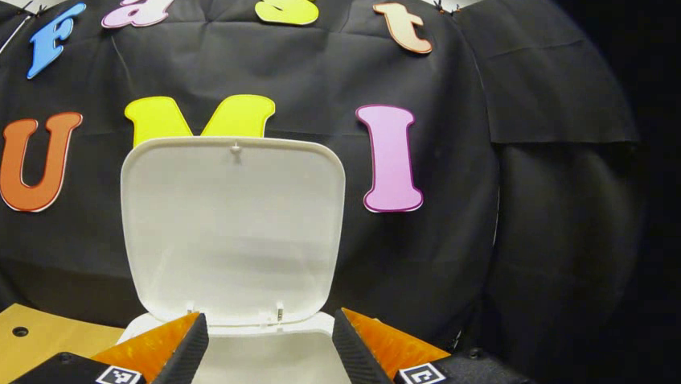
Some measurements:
The distance from the camera to the surface at x=225, y=171 is 0.17 m.
From where the picture was taken, the surface at x=233, y=121 is about 0.49 m away.
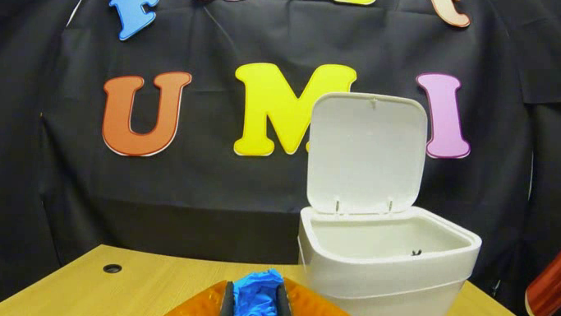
The distance from the camera to the surface at x=73, y=32 is 0.62 m.
From where the picture was taken, the surface at x=408, y=295 is about 0.19 m away.
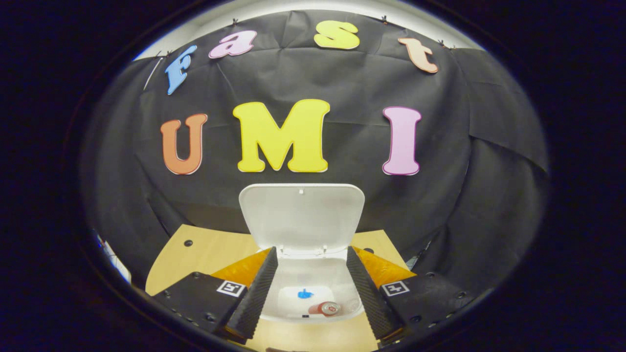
The distance from the camera to the surface at x=324, y=235 is 0.26 m.
From where the picture was taken, the surface at x=433, y=115 is about 0.45 m away.
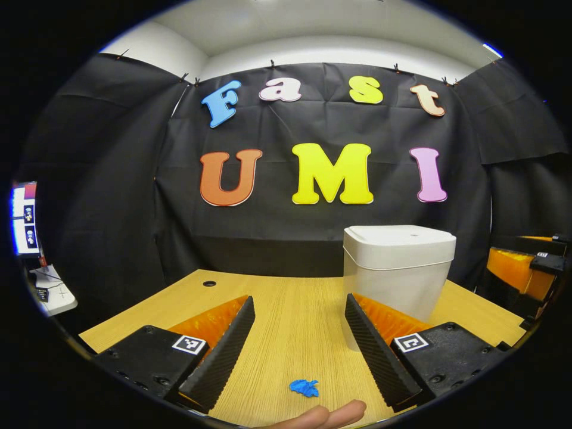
The distance from the camera to the surface at x=447, y=256 is 0.20 m.
From where the picture was taken, the surface at x=428, y=295 is about 0.22 m away.
